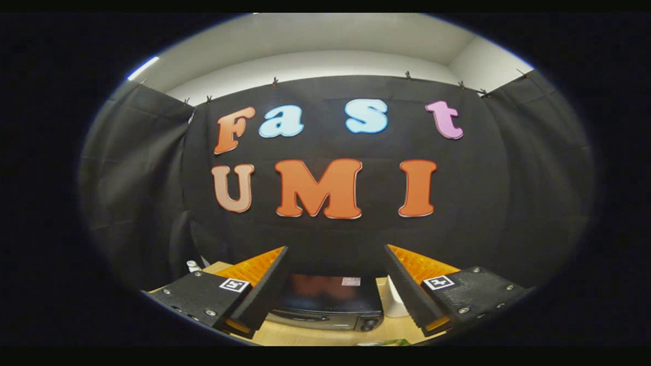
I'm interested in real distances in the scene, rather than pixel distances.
Prompt: Measure how far pixel (476, 208) and pixel (423, 235) are from each other.
Response: 281 mm.

Prompt: What is the distance between pixel (336, 127) and pixel (442, 129), measured point to point?
Response: 430 mm.

Prompt: Tell me how far into the scene pixel (423, 235) sits, measured from the camera.
Response: 570 mm.

Prompt: How far off is pixel (336, 127) from whoever took this picture?
Response: 642 mm.

Prompt: How far into the scene is pixel (457, 92), counting from the camera?
Response: 568 mm.

